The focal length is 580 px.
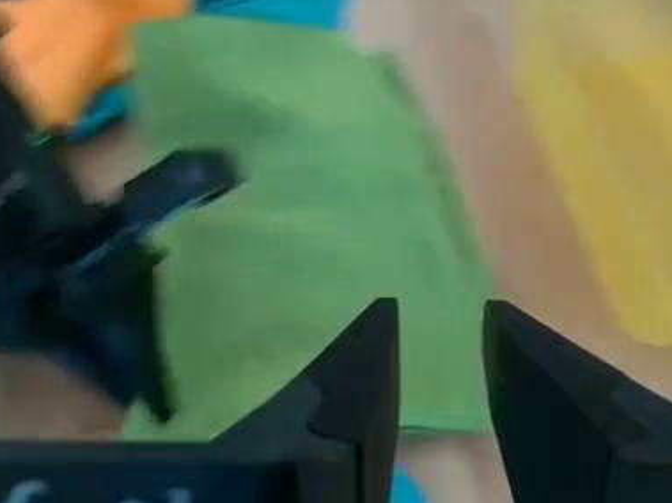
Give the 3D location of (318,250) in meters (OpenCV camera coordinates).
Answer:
(-0.010, -0.001, 0.341)

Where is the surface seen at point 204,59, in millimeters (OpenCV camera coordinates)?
(-85, -125, 381)

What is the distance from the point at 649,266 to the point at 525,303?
0.226 feet

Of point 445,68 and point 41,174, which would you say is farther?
point 445,68

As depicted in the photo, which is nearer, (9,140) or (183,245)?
(9,140)

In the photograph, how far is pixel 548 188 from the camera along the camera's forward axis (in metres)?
0.36

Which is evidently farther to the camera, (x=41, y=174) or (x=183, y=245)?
(x=183, y=245)

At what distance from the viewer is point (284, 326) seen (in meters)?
0.31

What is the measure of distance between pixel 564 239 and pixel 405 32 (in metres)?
0.22

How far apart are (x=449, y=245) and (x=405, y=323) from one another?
0.06m

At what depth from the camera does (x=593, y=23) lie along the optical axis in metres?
0.40

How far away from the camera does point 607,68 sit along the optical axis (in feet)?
1.37

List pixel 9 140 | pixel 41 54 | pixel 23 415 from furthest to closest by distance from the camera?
pixel 41 54 → pixel 23 415 → pixel 9 140

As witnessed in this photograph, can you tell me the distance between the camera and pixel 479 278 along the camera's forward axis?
0.33 meters

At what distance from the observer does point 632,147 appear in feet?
1.23

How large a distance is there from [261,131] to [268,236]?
0.08m

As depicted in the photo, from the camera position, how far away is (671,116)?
389mm

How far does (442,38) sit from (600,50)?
0.12 m

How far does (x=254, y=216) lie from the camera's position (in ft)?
1.16

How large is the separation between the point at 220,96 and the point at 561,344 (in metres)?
0.33

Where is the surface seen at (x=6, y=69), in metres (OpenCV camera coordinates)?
(-0.138, -0.076, 0.250)

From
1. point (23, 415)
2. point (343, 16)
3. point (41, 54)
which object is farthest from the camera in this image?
point (343, 16)

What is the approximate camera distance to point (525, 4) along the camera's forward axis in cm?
38.1
